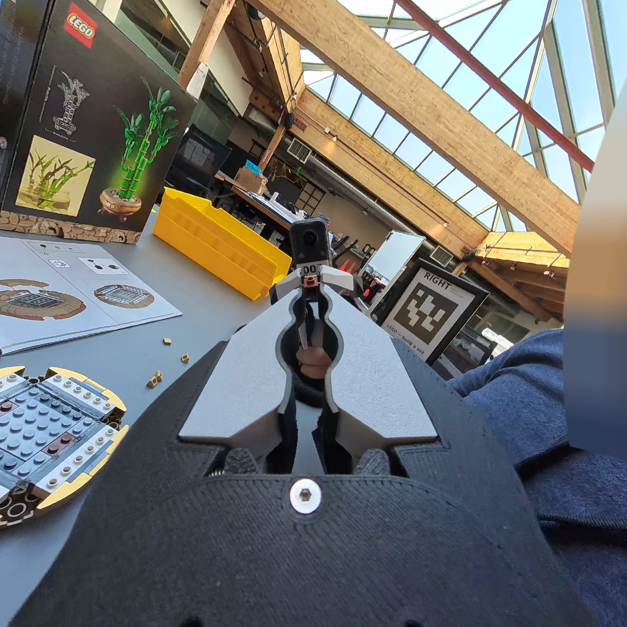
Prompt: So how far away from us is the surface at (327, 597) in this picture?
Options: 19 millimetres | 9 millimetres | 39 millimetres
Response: 39 millimetres

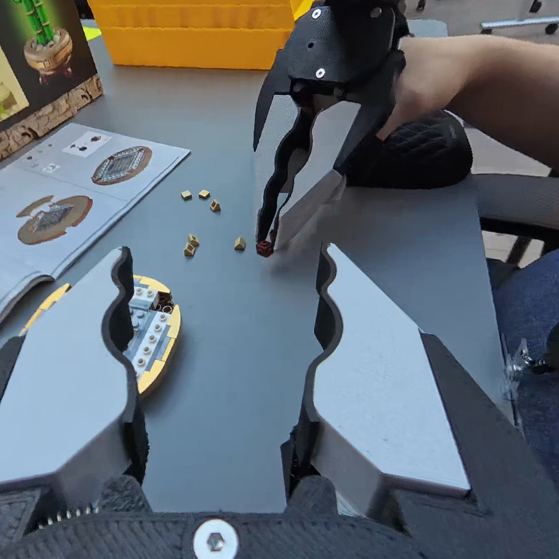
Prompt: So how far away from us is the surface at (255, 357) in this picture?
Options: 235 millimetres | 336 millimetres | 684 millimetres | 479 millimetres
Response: 235 millimetres

